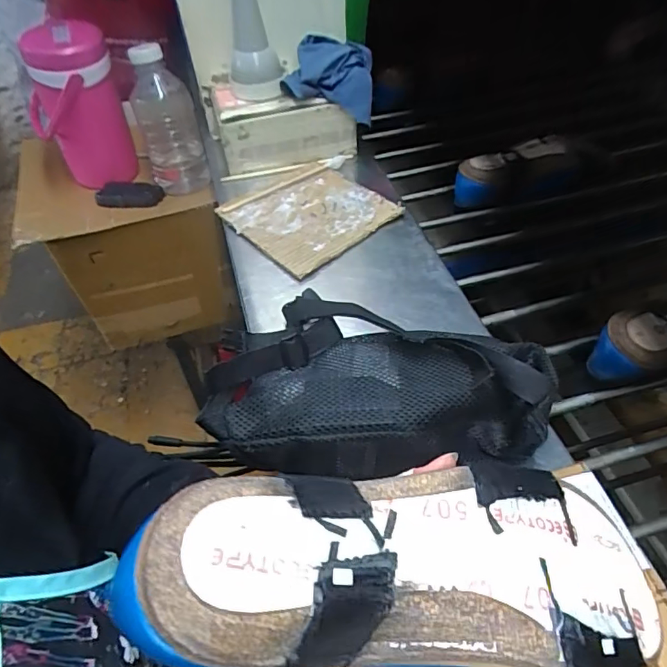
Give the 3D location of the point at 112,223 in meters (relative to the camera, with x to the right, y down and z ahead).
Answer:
(-0.371, -0.185, 0.840)

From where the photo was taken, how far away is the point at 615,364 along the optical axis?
1.636 ft

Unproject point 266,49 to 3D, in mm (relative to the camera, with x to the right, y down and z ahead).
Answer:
(-87, -370, 652)

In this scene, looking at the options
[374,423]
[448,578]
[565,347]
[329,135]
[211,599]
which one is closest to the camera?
[211,599]

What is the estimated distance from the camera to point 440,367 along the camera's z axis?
39.4 cm

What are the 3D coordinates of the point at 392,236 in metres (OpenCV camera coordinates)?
(0.075, -0.123, 0.633)

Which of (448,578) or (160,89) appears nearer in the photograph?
(448,578)

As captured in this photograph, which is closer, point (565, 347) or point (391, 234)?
point (565, 347)

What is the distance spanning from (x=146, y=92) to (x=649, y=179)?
0.784 metres

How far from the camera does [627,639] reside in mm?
215

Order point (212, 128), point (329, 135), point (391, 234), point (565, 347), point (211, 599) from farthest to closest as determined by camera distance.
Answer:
1. point (212, 128)
2. point (329, 135)
3. point (391, 234)
4. point (565, 347)
5. point (211, 599)

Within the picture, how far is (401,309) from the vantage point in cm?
54.3

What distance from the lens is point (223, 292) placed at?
0.991 m

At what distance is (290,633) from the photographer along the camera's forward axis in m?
0.170

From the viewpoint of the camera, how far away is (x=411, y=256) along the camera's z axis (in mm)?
593

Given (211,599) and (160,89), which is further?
(160,89)

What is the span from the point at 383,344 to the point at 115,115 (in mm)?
687

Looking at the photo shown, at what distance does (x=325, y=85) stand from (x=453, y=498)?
0.630m

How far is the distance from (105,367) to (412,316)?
1284mm

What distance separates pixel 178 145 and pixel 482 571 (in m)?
0.860

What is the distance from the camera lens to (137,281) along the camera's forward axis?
0.903 m

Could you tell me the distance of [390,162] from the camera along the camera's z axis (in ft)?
2.809

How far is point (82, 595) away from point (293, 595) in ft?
0.334
